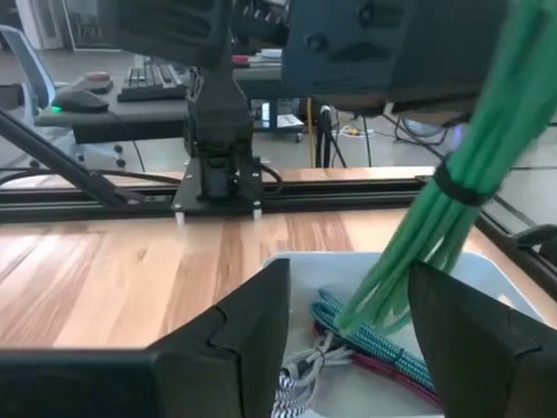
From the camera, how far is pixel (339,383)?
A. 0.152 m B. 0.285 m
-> B. 0.285 m
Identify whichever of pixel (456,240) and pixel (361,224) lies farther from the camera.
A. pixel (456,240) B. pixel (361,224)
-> B. pixel (361,224)
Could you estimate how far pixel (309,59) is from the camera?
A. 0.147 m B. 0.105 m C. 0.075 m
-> B. 0.105 m
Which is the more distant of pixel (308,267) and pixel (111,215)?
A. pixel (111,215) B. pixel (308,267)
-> A. pixel (111,215)
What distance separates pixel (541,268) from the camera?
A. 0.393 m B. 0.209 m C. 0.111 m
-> A. 0.393 m
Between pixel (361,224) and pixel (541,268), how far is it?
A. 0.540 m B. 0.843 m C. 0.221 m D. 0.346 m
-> C. 0.221 m
